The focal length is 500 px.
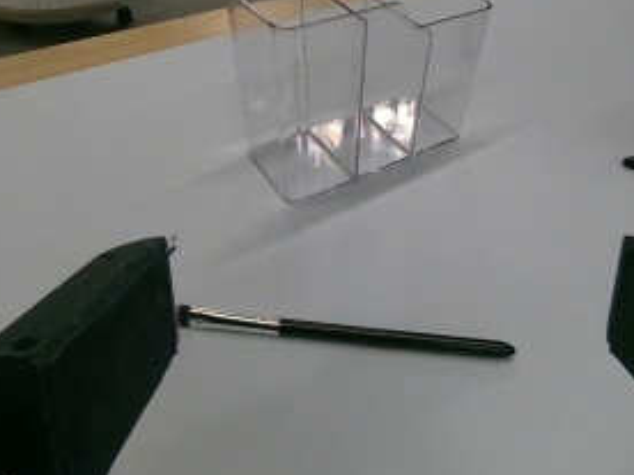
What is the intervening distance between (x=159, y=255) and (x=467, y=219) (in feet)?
0.692

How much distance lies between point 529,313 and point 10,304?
0.239m

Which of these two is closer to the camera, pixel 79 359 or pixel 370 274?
pixel 79 359

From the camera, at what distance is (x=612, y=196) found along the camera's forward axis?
0.281 meters

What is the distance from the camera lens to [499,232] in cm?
26.1

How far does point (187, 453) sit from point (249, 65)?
0.173 m

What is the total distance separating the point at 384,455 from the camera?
0.186 metres

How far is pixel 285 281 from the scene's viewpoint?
0.242 m

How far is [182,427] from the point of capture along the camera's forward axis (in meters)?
0.195

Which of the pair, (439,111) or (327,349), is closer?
(327,349)

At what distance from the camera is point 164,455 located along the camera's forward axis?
0.188 meters

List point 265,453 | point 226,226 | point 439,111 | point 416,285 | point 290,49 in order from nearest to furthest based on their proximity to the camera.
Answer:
point 265,453 < point 290,49 < point 416,285 < point 226,226 < point 439,111

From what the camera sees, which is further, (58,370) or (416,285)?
(416,285)

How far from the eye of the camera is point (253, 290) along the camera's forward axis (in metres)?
0.239

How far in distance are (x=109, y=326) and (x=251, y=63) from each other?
19.2cm

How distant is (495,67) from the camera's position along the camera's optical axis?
1.242ft

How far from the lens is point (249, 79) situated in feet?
0.819

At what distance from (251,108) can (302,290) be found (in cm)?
10.2

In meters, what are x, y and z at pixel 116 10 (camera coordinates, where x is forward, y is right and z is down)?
(1.703, -0.680, -0.772)

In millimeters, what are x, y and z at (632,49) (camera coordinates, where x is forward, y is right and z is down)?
(400, 265, -158)

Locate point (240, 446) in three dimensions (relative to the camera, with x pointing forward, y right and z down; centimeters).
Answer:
(19.0, -2.9, 7.8)

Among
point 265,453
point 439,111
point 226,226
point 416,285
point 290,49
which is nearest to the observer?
point 265,453

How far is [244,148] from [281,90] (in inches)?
3.66
